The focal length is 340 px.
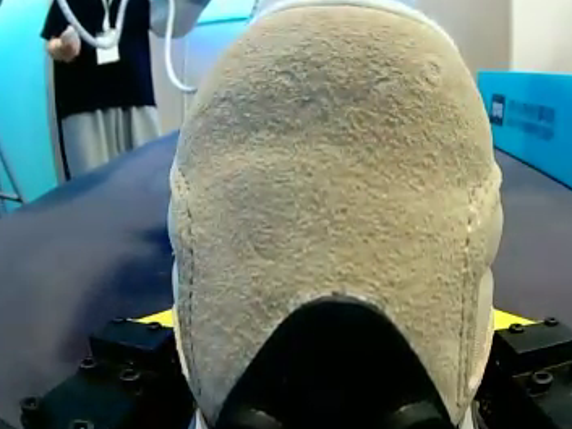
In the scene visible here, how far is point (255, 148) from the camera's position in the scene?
64 mm

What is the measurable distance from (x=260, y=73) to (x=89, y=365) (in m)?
0.084

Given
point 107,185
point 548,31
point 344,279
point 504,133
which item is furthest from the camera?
point 548,31

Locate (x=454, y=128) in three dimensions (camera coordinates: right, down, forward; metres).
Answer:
(0.033, -0.017, 0.060)

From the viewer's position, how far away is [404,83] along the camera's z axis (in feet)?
0.189

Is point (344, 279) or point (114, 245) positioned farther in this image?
point (114, 245)

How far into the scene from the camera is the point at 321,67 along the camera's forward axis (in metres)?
0.059

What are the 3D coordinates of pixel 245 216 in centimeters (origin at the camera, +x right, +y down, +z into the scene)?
(-0.8, 0.0, 6.4)

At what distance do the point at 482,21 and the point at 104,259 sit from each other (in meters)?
1.821

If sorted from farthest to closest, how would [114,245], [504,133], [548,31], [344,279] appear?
1. [548,31]
2. [504,133]
3. [114,245]
4. [344,279]

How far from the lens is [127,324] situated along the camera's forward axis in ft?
0.298

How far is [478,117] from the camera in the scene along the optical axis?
0.204ft

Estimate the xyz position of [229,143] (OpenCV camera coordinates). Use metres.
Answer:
(-0.011, -0.014, 0.066)

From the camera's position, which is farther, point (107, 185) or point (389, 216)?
point (107, 185)

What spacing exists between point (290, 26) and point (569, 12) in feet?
7.175

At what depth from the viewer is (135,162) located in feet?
1.540

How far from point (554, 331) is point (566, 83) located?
403 millimetres

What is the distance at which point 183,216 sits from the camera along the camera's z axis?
0.071 m

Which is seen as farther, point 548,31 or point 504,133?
point 548,31

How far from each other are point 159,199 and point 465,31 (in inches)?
67.66

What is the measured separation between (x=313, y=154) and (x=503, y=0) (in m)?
1.833

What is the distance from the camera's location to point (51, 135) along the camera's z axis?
7.196ft

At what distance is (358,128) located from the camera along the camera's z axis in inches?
2.33
